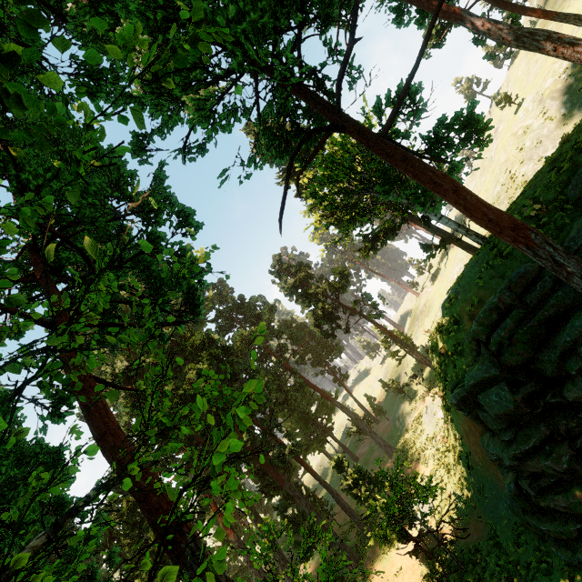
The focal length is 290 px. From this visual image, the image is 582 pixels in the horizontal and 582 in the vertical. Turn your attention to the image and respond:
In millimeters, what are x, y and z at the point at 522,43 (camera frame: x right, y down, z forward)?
(10737, -11496, 13500)

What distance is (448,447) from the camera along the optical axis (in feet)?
62.4

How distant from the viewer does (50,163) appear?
43.7ft

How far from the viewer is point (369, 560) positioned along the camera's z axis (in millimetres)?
20828

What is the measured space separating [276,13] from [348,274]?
85.3 ft

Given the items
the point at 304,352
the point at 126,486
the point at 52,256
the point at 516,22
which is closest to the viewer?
the point at 52,256

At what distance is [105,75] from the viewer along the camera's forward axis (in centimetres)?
1454

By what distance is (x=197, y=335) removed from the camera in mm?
30594

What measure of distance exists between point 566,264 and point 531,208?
17.4 feet

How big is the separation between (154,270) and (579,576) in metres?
19.2

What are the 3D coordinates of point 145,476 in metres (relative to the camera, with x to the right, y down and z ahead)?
(-3.73, 4.75, 7.43)

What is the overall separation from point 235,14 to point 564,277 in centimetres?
953

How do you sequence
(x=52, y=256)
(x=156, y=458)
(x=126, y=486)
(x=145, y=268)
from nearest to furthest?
(x=52, y=256)
(x=126, y=486)
(x=156, y=458)
(x=145, y=268)

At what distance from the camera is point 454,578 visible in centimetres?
1366

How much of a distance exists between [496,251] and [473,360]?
196 inches

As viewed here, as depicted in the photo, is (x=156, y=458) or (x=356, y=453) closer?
(x=156, y=458)

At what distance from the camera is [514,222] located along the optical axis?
7.46 m

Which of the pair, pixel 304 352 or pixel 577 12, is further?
pixel 304 352

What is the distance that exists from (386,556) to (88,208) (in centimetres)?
2623

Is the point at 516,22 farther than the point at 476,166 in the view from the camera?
No

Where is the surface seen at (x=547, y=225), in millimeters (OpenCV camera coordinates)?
(9394, -2378, 10641)

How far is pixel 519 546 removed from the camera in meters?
11.7

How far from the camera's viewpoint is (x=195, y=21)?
2.58 m
